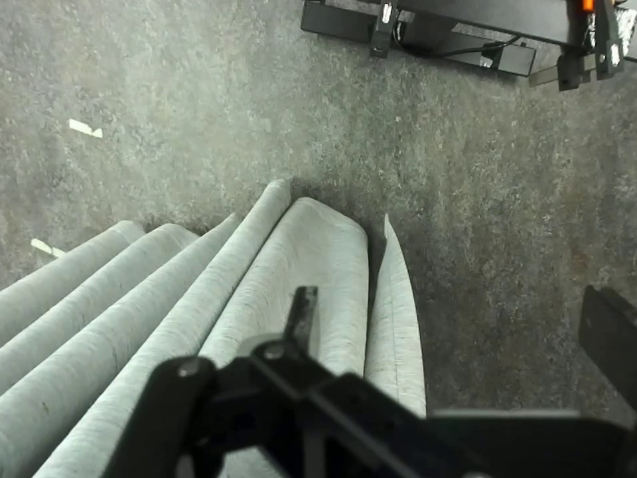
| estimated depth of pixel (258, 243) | 0.92 meters |
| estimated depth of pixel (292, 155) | 1.56 meters |
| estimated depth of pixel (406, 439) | 0.08 meters |
